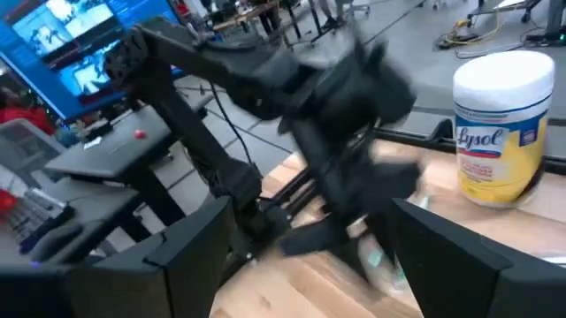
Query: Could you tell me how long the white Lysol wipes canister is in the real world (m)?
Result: 0.224 metres
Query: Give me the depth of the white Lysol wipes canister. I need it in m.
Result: 0.342 metres
